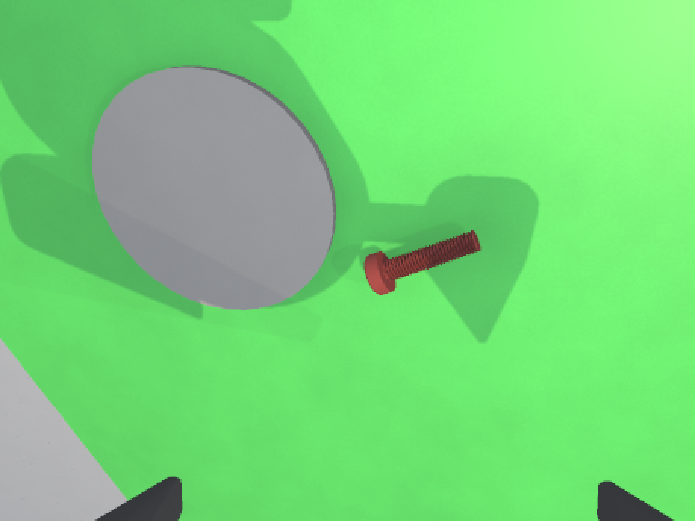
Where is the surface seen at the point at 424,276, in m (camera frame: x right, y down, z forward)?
(0.029, 0.006, 0.196)

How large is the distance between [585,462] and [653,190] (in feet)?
0.40

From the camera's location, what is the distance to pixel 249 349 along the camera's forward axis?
231 millimetres

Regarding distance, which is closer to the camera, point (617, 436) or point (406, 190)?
point (406, 190)

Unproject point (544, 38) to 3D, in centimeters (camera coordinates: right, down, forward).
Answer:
(5.7, -6.3, 15.3)

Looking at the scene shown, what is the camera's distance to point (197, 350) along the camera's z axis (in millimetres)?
239

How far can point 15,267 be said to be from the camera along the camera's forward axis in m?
0.24

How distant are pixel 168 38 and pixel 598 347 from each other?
0.601 feet

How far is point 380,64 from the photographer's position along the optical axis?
0.17 metres

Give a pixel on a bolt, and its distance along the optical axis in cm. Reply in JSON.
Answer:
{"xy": [420, 259], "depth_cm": 18.1}

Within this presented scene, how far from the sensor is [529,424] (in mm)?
215

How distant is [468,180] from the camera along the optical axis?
17.6cm

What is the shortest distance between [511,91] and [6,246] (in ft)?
0.69

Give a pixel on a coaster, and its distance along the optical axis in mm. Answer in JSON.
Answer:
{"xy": [214, 187], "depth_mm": 196}

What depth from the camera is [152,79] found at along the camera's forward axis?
0.601 ft

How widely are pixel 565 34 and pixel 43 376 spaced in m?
0.27

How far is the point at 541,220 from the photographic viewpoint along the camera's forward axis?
6.94 inches
